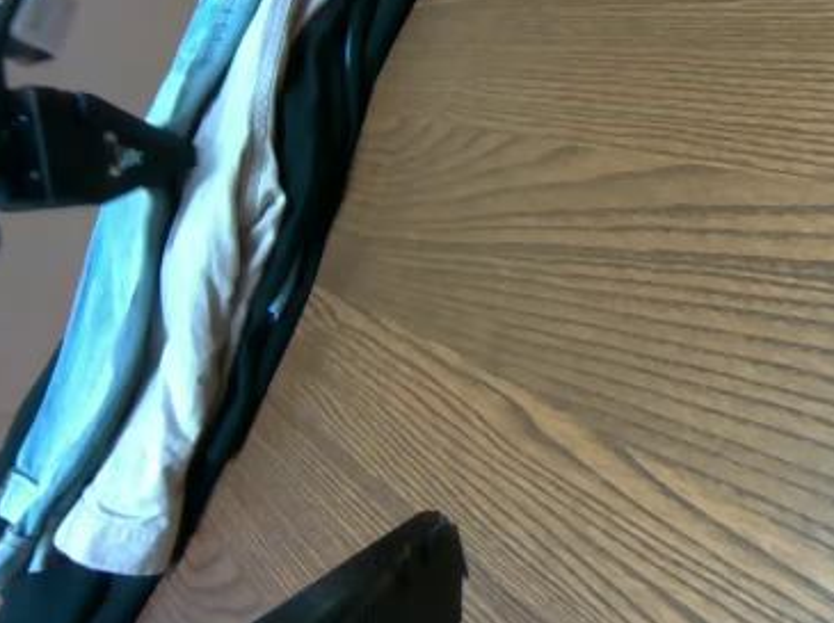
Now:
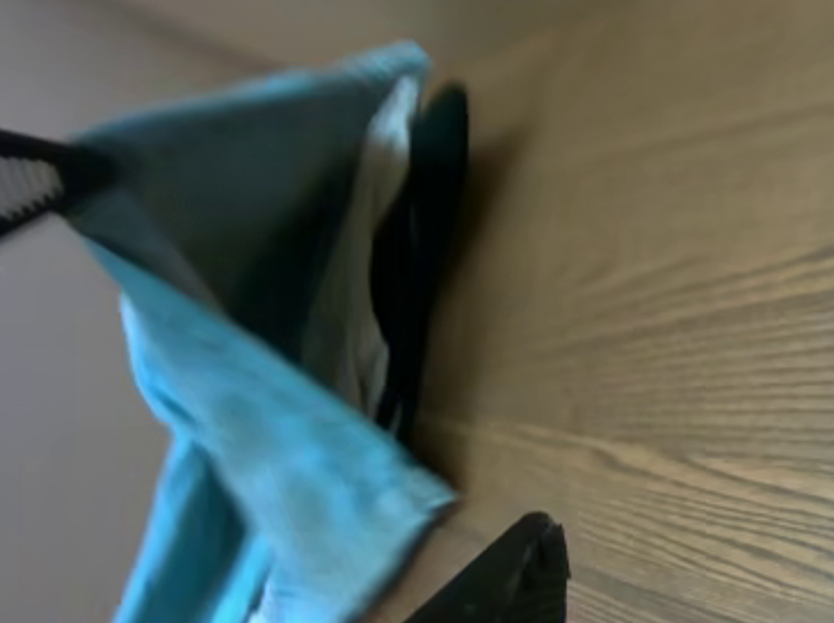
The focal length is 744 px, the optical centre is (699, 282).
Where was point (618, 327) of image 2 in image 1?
[570, 238]
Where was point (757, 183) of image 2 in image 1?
[803, 76]
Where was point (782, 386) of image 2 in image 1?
[781, 392]
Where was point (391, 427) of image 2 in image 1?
[278, 294]
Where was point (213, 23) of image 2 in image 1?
out of view
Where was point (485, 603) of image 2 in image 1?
on the gripper
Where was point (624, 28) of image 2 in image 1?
out of view
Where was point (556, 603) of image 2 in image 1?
on the gripper
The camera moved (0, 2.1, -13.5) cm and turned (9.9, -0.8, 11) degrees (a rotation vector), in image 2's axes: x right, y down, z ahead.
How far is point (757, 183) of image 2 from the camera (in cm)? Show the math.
Same point in image 1: (803, 76)
Lens distortion: small
Without the rotation = (803, 76) rotated by (-9.9, 0.8, -11) degrees = (782, 192)
Shift in x = 782 − 757 = 25 px
Pixels from centre = 782 − 699 = 83 px
Depth = (focal length × move right − pixels from centre × move ahead) / shift = (744 × 0 − 83 × (-13.5)) / 25 = (0 − (-1120.5)) / 25 = 1120.5 / 25 = 44.8 cm
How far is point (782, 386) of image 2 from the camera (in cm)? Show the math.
Same point in image 1: (781, 392)
Lens distortion: small
Without the rotation = (781, 392) rotated by (-9.9, 0.8, -11) degrees = (828, 508)
Shift in y = 508 − 386 = 122 px
Pixels from centre = 508 − 282 = 226 px
Depth = (focal length × move down − pixels from centre × move ahead) / shift = (744 × 2.1 − 226 × (-13.5)) / 122 = (1562.4 − (-3051)) / 122 = 4613.4 / 122 = 37.8 cm
